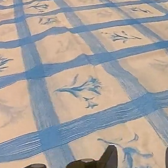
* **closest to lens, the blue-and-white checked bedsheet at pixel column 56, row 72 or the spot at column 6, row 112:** spot at column 6, row 112
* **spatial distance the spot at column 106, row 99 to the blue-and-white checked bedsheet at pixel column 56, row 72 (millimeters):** 89
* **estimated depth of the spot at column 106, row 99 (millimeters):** 264
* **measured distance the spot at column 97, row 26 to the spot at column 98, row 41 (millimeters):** 65
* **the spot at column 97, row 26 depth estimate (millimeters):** 431
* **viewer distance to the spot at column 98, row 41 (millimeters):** 380
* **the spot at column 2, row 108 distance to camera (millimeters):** 263
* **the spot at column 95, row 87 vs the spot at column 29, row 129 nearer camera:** spot at column 29, row 129
